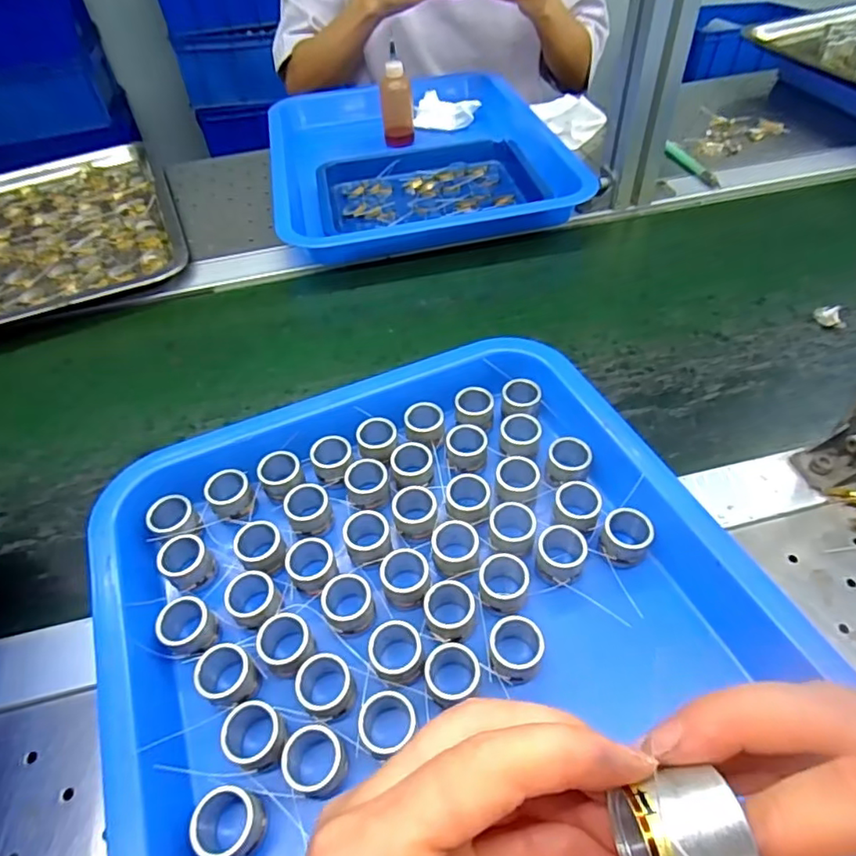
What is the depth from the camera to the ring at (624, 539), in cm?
30.5
